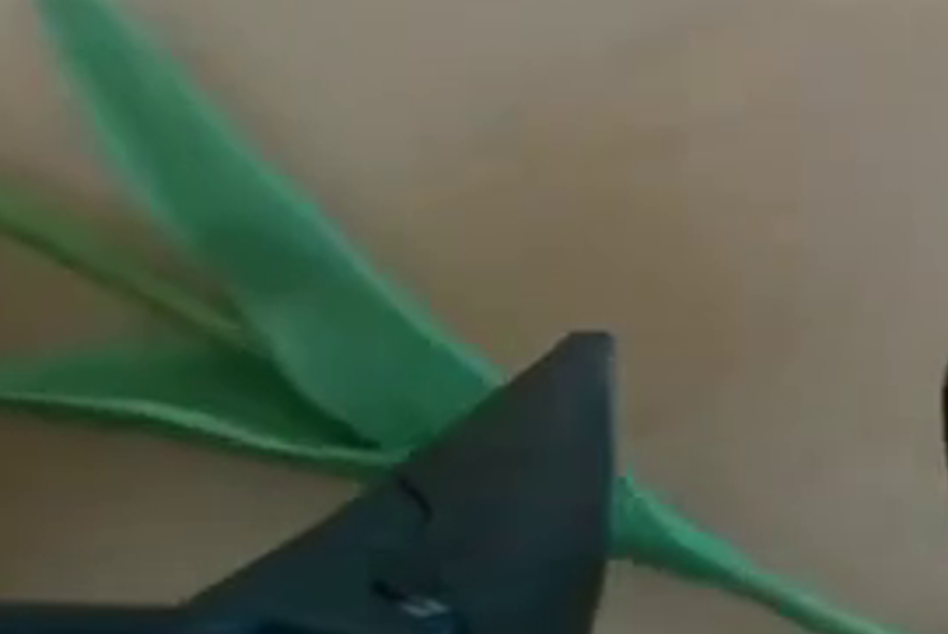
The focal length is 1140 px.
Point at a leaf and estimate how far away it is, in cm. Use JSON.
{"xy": [180, 387], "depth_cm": 17.4}
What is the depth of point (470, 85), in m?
0.176
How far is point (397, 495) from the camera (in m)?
0.071
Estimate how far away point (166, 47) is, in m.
0.173
